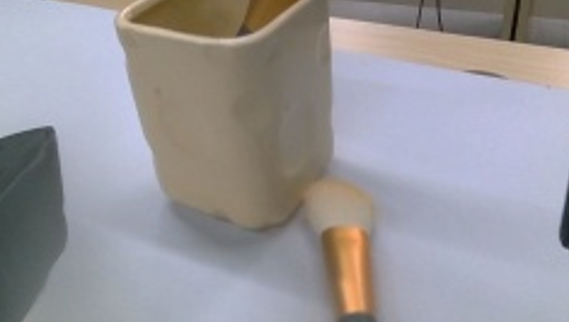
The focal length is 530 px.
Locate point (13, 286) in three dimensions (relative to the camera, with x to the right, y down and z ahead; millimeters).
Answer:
(-36, 16, 69)

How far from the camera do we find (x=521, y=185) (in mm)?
284

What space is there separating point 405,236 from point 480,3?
4.421ft

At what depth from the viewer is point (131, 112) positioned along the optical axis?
1.224ft

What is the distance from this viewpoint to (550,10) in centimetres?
137.1

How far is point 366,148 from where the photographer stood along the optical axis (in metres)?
0.320

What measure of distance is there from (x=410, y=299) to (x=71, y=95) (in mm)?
295

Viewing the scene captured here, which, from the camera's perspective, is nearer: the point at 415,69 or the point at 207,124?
the point at 207,124

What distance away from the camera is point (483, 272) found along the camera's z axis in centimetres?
24.1

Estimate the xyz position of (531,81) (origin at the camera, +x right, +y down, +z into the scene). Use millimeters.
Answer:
(187, -61, 400)

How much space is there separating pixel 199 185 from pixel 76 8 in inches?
15.21

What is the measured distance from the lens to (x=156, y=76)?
23.0 cm

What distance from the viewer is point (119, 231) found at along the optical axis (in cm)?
28.1

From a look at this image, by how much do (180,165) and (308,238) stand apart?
73mm

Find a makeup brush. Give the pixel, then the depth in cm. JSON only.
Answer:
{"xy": [352, 294], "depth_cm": 22.1}

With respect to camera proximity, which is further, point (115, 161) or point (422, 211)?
point (115, 161)

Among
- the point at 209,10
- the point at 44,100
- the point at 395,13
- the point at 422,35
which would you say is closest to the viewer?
the point at 209,10

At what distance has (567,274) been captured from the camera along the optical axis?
0.236 metres
